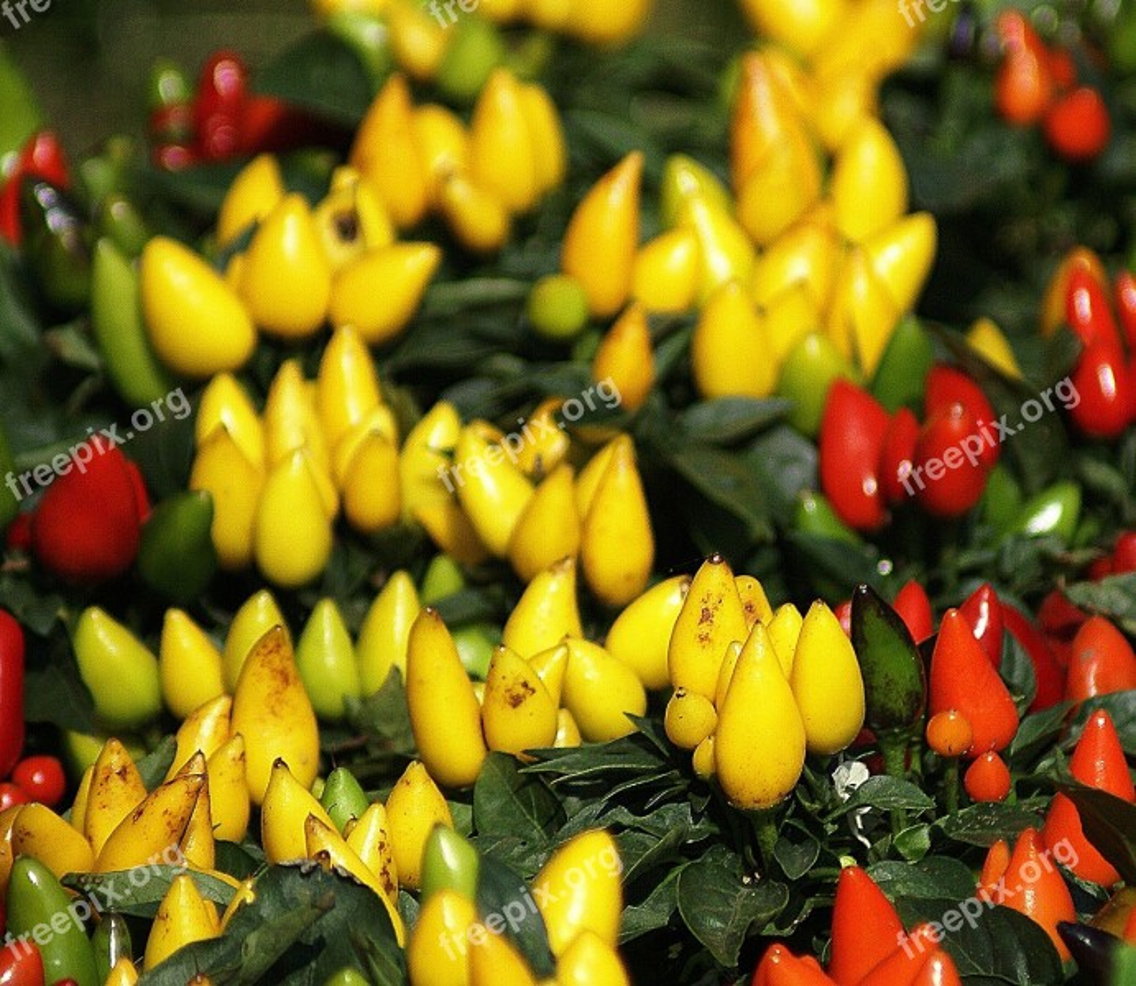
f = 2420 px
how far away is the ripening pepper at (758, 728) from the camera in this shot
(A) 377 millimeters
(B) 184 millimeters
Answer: A
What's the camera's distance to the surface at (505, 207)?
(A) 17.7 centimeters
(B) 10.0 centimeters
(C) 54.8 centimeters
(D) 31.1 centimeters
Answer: C
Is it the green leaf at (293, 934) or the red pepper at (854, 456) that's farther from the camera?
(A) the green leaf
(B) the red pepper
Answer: B
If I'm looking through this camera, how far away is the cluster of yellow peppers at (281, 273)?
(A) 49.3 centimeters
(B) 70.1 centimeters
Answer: A
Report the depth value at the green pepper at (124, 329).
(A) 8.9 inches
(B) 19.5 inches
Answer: B
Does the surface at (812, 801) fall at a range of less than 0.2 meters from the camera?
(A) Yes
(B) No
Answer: B
